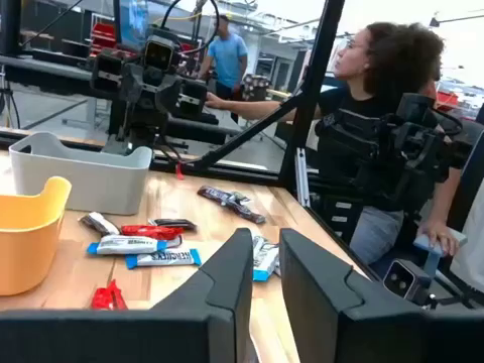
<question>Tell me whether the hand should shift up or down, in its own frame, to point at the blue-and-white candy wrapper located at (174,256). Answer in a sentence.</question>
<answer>In the gripper frame, pointing straight at the blue-and-white candy wrapper located at (174,256) requires the gripper to move down.</answer>
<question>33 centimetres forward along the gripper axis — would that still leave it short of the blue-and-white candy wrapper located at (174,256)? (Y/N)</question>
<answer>N.</answer>
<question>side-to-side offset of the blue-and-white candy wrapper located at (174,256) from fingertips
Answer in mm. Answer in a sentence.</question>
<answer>The arm's lateral step to align the jaws with the blue-and-white candy wrapper located at (174,256) is 87 millimetres left.</answer>
